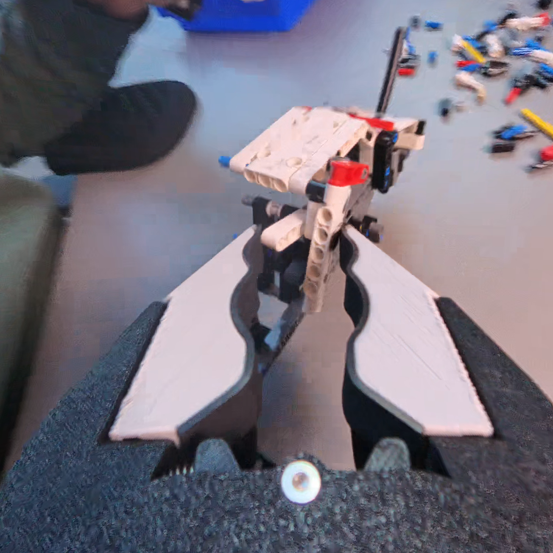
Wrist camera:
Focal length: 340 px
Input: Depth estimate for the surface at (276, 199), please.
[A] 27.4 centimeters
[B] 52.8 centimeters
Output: [A] 27.4 centimeters
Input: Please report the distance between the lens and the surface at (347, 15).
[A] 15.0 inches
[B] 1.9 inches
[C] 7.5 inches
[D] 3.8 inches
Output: [A] 15.0 inches
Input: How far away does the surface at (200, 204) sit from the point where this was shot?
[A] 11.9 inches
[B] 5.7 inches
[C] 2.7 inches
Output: [A] 11.9 inches
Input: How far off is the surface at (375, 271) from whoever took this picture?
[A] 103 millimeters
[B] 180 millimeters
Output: [A] 103 millimeters
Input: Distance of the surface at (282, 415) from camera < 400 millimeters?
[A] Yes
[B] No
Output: [A] Yes
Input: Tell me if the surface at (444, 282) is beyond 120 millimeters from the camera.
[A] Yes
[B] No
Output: [A] Yes
